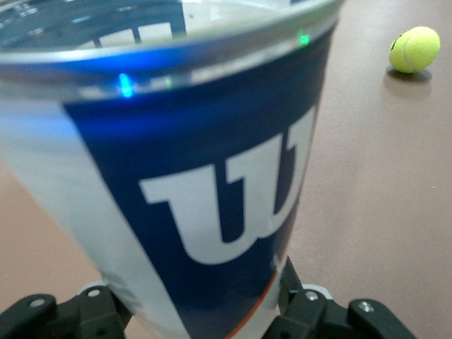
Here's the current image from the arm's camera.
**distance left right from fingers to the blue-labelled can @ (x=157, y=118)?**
0.002 m to the left

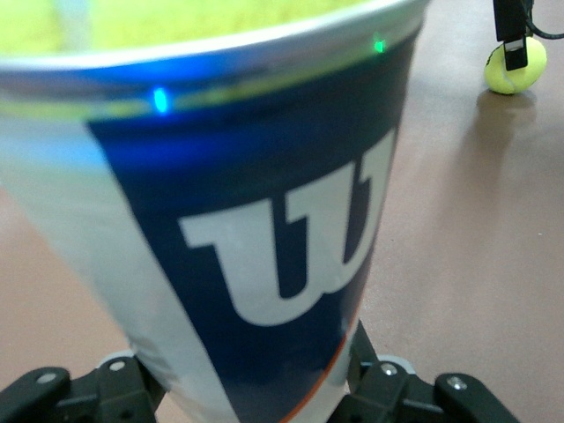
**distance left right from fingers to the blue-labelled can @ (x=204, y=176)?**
0.003 m to the left

